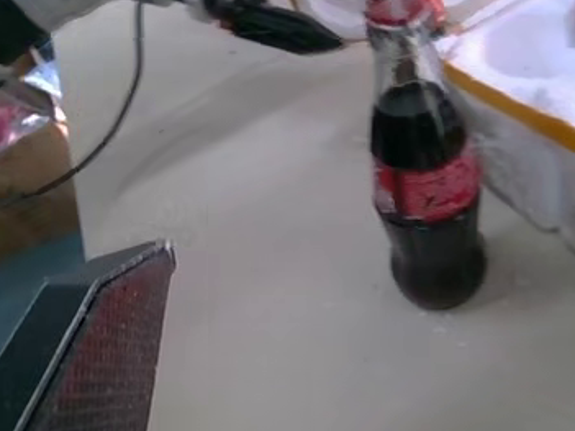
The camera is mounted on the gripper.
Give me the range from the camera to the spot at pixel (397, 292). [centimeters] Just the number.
38.7
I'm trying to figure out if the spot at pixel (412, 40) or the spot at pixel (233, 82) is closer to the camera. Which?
spot at pixel (412, 40)
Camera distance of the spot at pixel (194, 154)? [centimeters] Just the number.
54.1
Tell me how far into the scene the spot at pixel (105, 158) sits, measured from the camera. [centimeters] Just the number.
57.1
